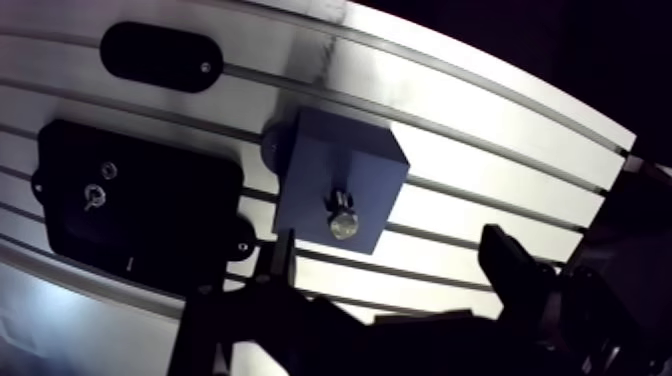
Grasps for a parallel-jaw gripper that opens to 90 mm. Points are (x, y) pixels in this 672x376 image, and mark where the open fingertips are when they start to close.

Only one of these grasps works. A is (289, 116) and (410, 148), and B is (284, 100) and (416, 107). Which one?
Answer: A

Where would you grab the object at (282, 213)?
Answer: [[282, 133], [410, 142]]

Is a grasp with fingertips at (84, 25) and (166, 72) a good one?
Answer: No

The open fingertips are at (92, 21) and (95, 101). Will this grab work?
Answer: No

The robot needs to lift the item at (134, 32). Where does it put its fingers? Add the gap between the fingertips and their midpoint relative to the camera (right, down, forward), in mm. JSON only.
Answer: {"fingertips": [[178, 102], [179, 16]], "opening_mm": 68, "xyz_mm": [-110, -101, 267]}

